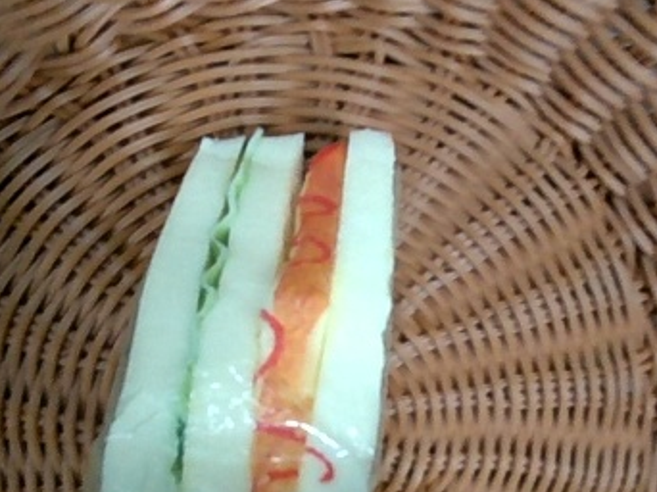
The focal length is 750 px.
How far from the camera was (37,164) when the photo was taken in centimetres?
20.6

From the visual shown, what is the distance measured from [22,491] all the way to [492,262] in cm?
15.0

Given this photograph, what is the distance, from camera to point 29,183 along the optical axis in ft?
0.682

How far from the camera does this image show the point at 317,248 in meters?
0.158

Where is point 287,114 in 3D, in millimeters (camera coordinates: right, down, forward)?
(-12, -38, 213)

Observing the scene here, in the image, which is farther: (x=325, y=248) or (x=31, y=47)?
(x=31, y=47)

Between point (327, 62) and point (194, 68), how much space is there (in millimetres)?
37

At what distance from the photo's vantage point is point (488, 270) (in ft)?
0.722

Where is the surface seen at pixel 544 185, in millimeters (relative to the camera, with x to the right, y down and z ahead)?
(64, -18, 218)

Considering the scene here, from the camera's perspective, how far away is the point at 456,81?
8.40 inches

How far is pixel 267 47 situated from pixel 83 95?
2.06 inches

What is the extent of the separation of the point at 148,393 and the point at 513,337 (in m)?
0.121

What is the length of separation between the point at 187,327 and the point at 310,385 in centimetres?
2.7

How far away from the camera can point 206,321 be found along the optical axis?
14.6 cm

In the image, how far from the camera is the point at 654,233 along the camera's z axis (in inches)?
8.44

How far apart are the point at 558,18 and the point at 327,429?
12.4 cm

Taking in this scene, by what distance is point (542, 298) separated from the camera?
0.724 feet

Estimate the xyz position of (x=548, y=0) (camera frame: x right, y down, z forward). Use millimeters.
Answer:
(57, -64, 192)

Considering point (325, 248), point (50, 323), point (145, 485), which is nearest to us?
point (145, 485)

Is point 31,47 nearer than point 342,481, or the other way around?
point 342,481

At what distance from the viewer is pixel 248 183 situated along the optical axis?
0.561 feet

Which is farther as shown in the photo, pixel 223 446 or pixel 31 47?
pixel 31 47

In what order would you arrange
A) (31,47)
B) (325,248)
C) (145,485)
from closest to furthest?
(145,485)
(325,248)
(31,47)
